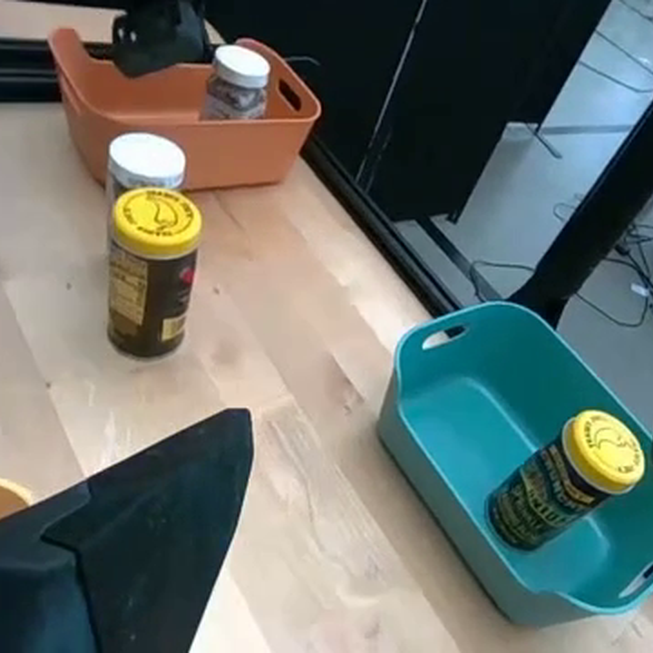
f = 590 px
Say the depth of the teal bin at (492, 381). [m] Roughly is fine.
Close to 0.47 m.
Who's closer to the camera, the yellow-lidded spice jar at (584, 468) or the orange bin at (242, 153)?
The yellow-lidded spice jar is closest.
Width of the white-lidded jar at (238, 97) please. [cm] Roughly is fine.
I'd say 5 cm.
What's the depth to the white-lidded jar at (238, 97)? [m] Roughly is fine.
The camera is 0.49 m from the white-lidded jar at (238, 97).
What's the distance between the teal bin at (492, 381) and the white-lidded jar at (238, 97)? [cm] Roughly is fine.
The distance is about 32 cm.
